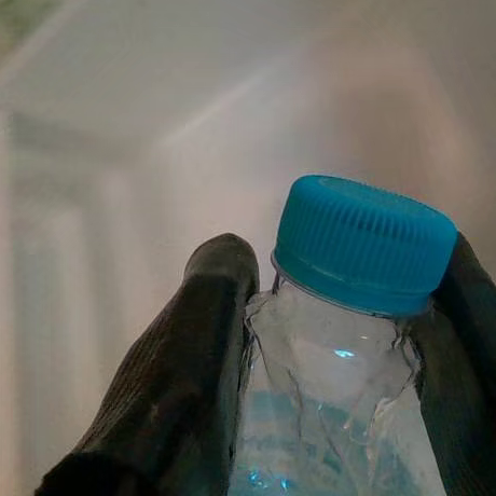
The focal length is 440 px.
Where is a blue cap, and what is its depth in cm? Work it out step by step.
Position in the image: (369, 248)
Endpoints: (280, 222), (443, 272)
Apparent span = √((443 − 280)² + (272 − 222)²) = 170 px
Real span ≈ 2.8 cm
Depth = focal length × real span / apparent span = 440 × 2.8 / 170 = 7.2 cm
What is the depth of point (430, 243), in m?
0.068
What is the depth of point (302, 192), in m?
0.074
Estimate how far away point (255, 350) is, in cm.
7.9
